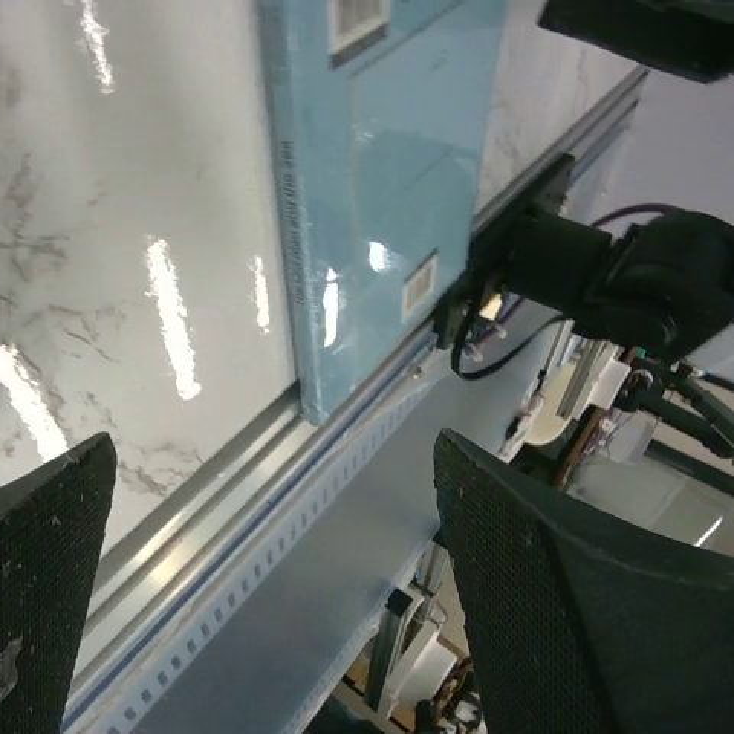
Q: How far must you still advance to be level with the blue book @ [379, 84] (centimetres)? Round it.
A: 13
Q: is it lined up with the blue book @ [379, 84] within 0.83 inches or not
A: no
